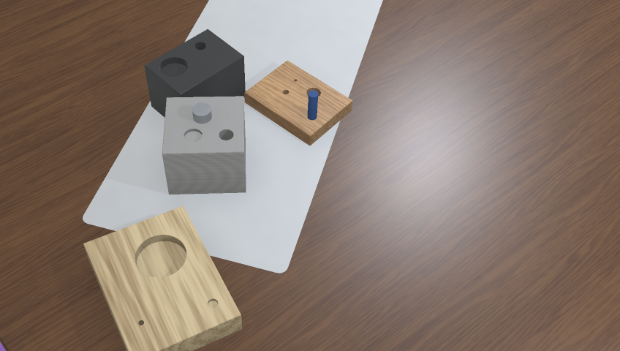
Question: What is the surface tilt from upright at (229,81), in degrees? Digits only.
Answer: 0

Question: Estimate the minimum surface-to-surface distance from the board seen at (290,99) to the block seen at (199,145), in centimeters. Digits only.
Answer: 4

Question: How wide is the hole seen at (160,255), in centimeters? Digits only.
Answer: 5

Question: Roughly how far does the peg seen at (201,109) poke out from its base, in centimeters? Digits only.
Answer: 1

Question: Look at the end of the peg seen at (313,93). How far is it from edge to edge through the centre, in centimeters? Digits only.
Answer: 1

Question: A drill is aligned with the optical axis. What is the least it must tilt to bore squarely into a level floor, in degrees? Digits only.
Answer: 39

